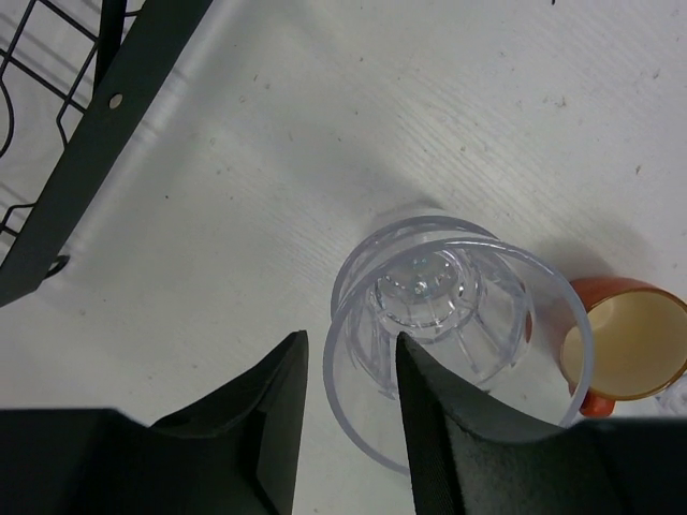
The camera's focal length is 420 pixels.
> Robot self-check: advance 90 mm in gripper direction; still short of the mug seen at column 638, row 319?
No.
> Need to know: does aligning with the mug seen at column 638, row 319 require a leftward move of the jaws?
No.
